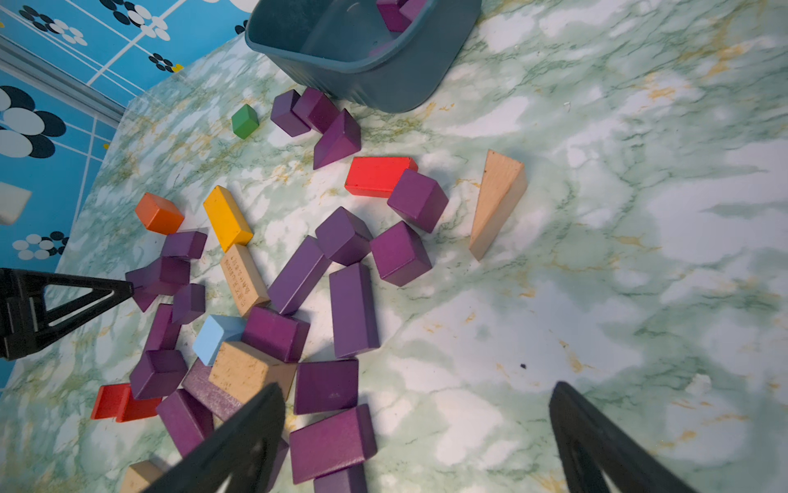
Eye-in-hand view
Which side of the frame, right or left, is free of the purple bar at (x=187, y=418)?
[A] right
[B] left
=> [A]
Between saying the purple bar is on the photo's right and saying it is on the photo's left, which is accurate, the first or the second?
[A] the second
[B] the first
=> [A]
